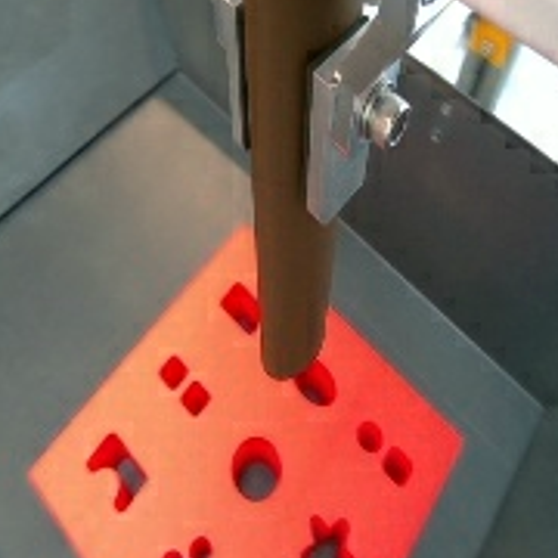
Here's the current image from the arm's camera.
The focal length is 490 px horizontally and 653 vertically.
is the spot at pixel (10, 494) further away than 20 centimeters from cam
Yep
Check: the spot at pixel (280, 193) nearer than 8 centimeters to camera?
Nope
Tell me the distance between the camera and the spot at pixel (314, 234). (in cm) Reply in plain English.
It's roughly 16.5 centimeters from the lens.
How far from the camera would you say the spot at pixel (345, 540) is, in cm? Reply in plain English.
Close to 34.7 centimeters.
